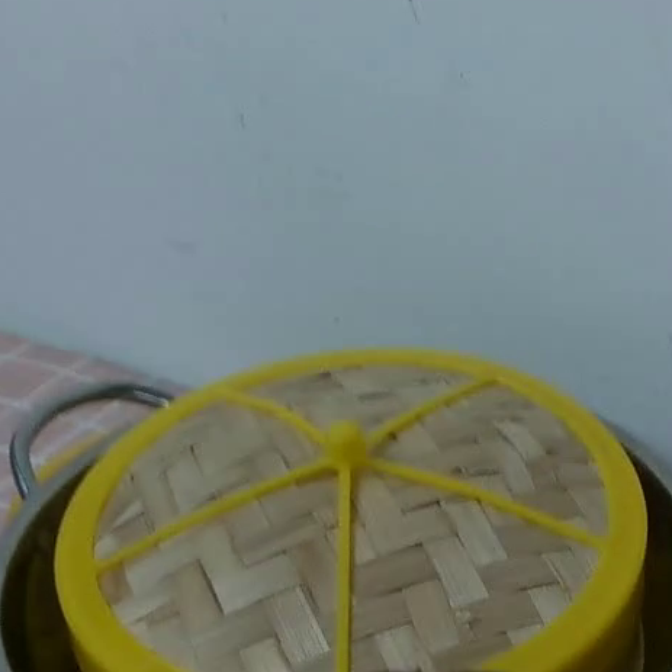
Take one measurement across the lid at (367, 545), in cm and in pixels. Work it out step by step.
Real size ≈ 22.1 cm
Edge pixels: (74, 638), (628, 464)
Size in pixels = sqrt((628 - 74)^2 + (638 - 464)^2) = 581 px
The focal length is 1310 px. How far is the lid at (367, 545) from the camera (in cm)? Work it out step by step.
Depth = focal length * real size / size in pixels = 1310 * 22.1 / 581 = 49.8 cm
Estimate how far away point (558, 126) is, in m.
0.549
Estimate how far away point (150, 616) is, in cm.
47.8
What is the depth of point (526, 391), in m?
0.556
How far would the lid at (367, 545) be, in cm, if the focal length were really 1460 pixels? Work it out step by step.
Depth = focal length * real size / size in pixels = 1460 * 22.1 / 581 = 55.5 cm
